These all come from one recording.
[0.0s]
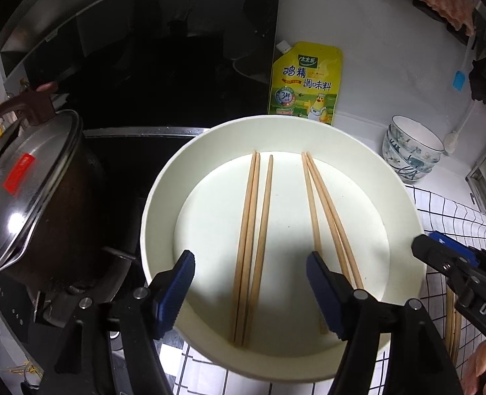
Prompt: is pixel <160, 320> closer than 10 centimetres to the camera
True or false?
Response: True.

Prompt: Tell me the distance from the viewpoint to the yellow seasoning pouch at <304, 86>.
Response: ~30.9 centimetres.

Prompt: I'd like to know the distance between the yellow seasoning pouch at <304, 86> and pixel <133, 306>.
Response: ~37.5 centimetres.

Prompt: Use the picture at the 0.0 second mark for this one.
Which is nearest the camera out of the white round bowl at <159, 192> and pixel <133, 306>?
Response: Pixel <133, 306>.

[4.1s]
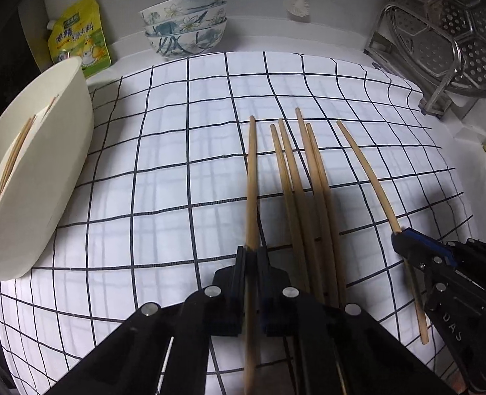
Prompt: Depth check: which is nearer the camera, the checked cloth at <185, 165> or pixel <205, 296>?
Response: Pixel <205, 296>.

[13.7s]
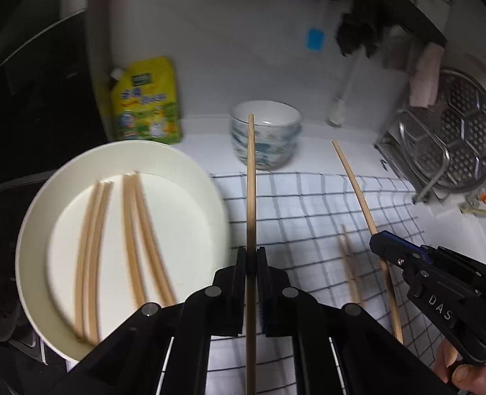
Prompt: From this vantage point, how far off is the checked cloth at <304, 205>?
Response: ~32.5 centimetres.

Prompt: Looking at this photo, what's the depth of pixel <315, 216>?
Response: ~31.6 centimetres.

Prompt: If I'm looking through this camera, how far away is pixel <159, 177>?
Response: ~29.2 centimetres.

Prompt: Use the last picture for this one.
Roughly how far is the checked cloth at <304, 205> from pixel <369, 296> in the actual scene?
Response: ~18.6 centimetres.

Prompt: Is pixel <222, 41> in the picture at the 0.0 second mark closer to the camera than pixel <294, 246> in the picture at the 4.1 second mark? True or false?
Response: False.

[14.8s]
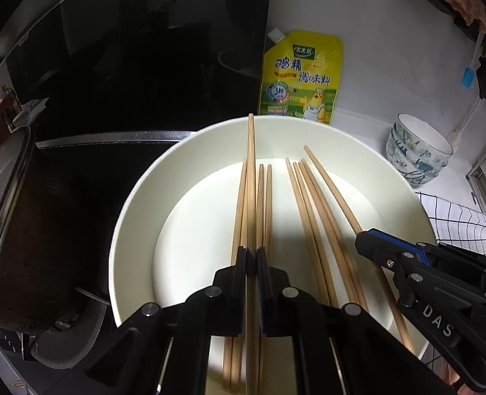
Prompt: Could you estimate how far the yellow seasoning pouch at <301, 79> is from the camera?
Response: ~26.5 centimetres.

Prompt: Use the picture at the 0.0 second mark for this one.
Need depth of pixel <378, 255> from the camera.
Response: ~20.0 centimetres.

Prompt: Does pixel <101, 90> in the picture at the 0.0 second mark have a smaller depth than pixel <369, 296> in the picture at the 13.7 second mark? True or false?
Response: False.

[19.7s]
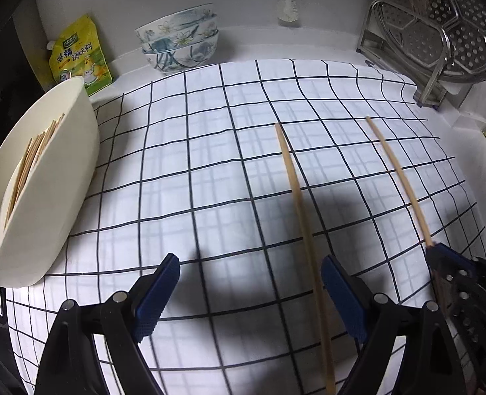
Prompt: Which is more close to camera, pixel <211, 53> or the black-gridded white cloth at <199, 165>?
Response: The black-gridded white cloth at <199, 165>.

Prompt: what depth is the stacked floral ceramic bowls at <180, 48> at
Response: ~19.8 centimetres.

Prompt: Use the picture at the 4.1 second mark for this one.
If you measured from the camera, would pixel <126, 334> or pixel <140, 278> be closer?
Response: Pixel <126, 334>.

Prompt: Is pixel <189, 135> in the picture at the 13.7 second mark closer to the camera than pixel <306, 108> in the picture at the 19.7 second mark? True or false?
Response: False.

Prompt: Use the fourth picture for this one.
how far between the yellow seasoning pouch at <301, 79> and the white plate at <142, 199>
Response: ~27.3 centimetres.

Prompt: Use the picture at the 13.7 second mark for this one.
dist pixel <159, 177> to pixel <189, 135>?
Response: ~15.3 centimetres.

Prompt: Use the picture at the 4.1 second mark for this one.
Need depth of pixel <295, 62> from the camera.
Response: ~20.6 centimetres.

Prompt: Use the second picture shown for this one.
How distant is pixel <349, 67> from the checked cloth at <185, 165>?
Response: ~24.7 centimetres.

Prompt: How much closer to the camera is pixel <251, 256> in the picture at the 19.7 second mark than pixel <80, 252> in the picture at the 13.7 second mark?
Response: 6.3 centimetres.

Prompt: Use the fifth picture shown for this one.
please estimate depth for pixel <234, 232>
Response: ~14.5 centimetres.

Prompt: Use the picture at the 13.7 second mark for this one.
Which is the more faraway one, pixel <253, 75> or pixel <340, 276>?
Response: Pixel <253, 75>.

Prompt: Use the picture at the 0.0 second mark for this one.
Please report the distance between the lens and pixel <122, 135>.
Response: ~36.6 centimetres.

